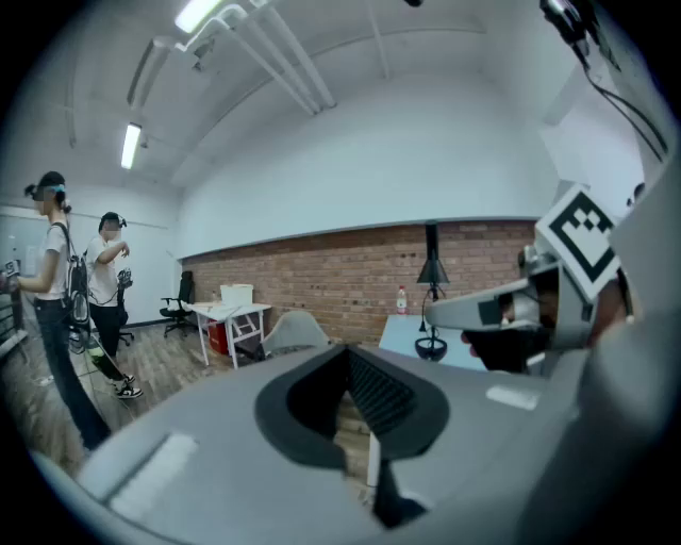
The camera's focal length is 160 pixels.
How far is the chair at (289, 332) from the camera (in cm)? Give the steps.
Real size ≈ 40.9 cm
Edges: (266, 337), (320, 326)
Size in the image = √((320 − 266)² + (337 − 326)²) = 55 px
Distance from the camera = focal length × real size / size in the image = 160 × 40.9 / 55 = 119.0 cm
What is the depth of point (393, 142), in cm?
102.5
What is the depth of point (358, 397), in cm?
8.9
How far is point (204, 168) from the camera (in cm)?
216.9
